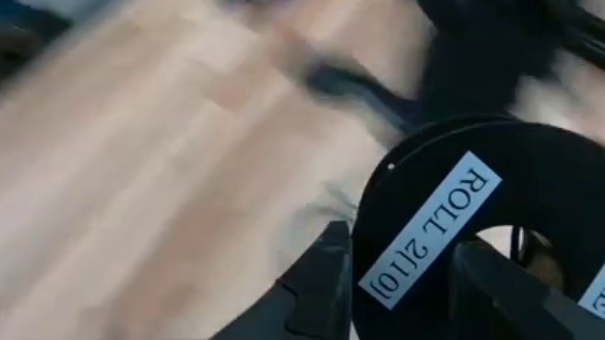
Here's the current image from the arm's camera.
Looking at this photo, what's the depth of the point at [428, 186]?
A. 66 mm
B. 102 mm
B.
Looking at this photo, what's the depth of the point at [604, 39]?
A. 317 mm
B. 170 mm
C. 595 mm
C.
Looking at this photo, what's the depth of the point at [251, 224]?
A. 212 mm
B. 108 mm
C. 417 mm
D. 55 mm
C.
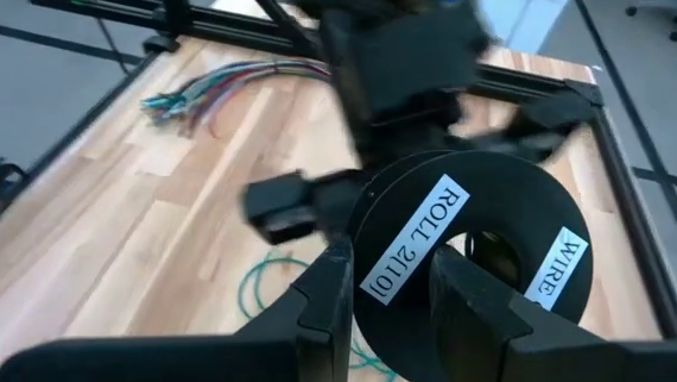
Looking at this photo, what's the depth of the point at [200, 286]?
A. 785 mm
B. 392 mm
B.
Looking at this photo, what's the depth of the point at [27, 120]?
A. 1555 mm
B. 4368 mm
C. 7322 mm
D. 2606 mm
A.
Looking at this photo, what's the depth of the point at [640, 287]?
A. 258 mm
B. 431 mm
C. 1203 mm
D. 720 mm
B.
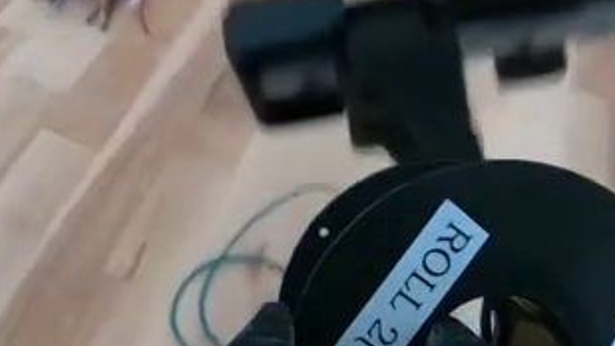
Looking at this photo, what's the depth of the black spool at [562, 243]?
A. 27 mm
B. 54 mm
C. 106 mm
C.
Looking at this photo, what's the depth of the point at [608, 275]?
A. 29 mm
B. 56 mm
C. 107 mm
C.
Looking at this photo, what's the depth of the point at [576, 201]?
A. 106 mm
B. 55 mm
A.
